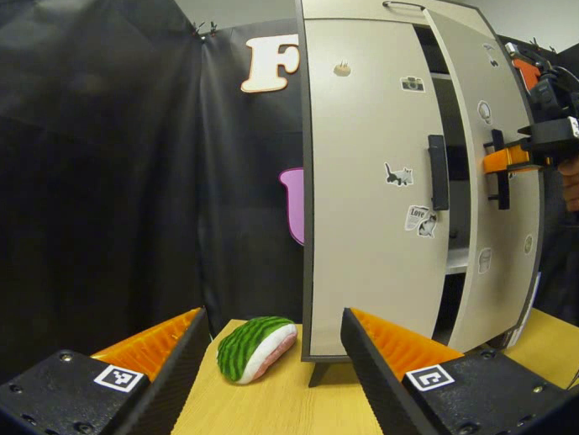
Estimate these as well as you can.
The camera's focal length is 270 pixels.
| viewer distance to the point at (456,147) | 26.4 inches |
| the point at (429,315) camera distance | 17.9 inches |
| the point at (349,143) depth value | 17.7 inches |
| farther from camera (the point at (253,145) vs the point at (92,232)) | the point at (253,145) |
